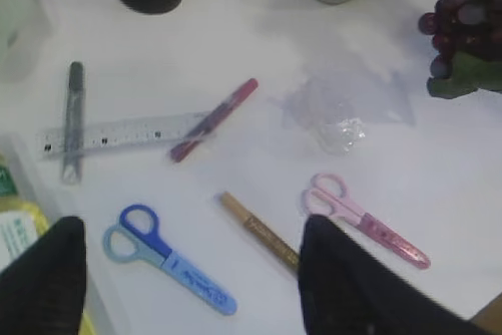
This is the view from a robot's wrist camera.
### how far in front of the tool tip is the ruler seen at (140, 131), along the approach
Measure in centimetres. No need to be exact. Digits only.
34

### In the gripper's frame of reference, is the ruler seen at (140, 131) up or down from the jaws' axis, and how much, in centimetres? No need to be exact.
down: 11

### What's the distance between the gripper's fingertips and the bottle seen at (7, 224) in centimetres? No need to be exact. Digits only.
26

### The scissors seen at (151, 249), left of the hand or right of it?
left

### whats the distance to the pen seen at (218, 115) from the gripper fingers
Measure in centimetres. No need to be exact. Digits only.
37

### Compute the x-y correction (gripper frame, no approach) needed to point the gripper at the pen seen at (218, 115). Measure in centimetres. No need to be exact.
right: 3 and down: 10

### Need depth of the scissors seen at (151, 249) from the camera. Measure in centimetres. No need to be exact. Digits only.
41

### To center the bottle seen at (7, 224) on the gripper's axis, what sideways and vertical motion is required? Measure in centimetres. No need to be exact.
left: 13 and down: 12

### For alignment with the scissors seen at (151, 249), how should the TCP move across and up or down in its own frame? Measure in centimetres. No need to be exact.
left: 3 and down: 18

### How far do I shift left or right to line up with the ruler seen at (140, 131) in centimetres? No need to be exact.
left: 5

